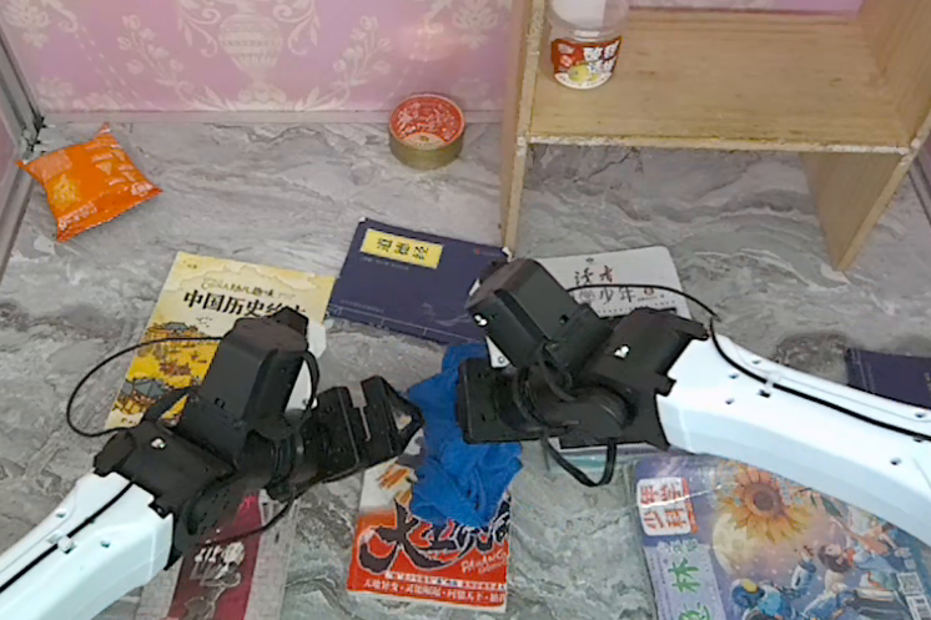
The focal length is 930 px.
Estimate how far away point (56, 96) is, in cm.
125.9
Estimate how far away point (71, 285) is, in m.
1.073
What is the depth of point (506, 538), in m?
0.857
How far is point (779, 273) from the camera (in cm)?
107.3
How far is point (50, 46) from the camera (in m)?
1.194
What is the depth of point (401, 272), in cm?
106.4
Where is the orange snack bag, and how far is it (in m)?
(89, 186), 1.112 m
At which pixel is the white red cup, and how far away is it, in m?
(588, 18), 0.945 m
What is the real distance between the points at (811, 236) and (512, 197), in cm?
38.6
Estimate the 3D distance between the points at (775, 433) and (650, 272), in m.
0.548
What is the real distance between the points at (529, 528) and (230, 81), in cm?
68.6
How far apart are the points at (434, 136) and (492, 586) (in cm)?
54.9
